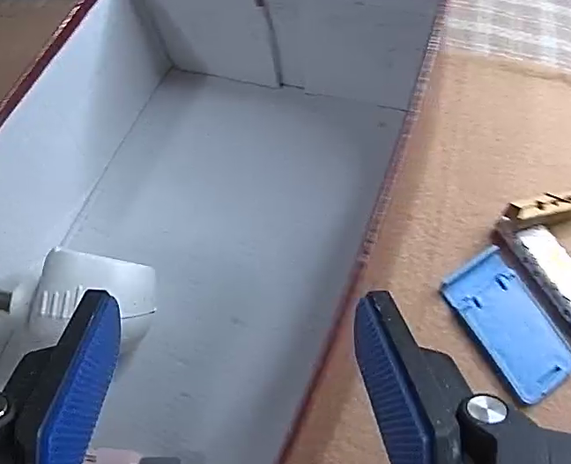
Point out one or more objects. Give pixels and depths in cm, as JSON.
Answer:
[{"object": "white plug adapter", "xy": [80, 268], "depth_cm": 25.9}, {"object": "clothespin", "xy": [550, 204], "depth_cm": 26.2}, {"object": "blue flat case", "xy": [506, 335], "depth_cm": 25.1}]

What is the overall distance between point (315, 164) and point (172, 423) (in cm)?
16.3

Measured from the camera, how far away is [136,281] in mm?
266

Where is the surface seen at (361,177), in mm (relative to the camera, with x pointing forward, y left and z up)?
(305, -43, 30)

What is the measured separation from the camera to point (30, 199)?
10.65 inches

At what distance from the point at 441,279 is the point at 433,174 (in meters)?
0.063

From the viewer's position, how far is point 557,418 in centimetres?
23.1

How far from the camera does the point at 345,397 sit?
253mm

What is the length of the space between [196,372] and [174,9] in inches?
8.30

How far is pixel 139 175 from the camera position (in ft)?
1.068

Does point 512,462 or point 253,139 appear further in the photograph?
point 253,139

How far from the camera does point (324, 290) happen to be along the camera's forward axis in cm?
27.9

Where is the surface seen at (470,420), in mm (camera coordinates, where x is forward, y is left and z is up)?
(79, -29, -30)

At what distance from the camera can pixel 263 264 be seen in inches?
11.40

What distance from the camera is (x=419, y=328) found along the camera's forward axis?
26.3cm

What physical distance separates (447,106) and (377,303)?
0.241 meters

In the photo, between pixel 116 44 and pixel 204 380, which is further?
pixel 116 44

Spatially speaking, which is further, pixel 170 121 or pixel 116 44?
pixel 170 121
